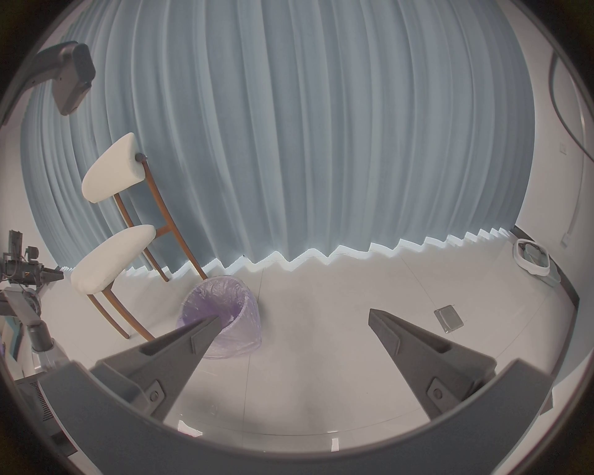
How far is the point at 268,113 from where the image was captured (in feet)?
1.620

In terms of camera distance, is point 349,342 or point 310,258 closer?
point 349,342

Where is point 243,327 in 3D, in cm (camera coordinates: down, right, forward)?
(25.2, -14.6, 39.9)

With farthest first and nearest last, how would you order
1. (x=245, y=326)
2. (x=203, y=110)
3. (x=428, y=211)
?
(x=428, y=211) → (x=203, y=110) → (x=245, y=326)

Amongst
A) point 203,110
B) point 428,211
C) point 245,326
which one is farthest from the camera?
point 428,211

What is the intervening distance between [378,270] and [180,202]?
110.1 cm

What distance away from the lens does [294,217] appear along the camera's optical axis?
80.0 cm

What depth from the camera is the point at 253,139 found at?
23.43 inches

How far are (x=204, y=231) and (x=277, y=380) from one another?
75.8 centimetres

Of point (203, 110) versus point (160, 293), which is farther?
point (160, 293)

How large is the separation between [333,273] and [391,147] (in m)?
0.676

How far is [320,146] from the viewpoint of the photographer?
1.914 ft

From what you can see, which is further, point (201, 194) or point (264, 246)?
point (264, 246)

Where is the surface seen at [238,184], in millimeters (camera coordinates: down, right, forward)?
(-237, -256, 672)

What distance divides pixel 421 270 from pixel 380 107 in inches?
33.27

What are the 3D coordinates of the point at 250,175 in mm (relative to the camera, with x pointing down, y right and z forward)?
(-282, -206, 685)

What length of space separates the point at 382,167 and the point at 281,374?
934 mm

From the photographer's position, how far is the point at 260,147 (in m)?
0.609

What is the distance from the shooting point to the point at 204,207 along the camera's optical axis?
0.712 m

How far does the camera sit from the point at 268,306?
0.674 meters

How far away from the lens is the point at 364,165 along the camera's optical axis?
648 millimetres

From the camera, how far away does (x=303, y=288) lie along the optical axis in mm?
747

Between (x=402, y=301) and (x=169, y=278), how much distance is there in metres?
1.301
